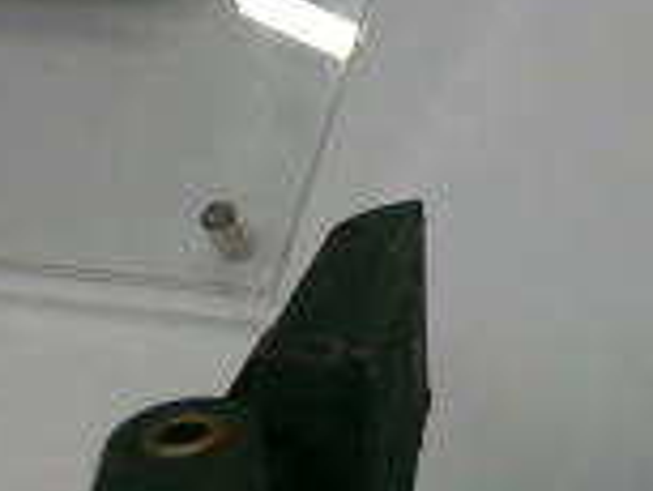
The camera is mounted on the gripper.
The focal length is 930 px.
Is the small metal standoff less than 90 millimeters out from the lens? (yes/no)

no

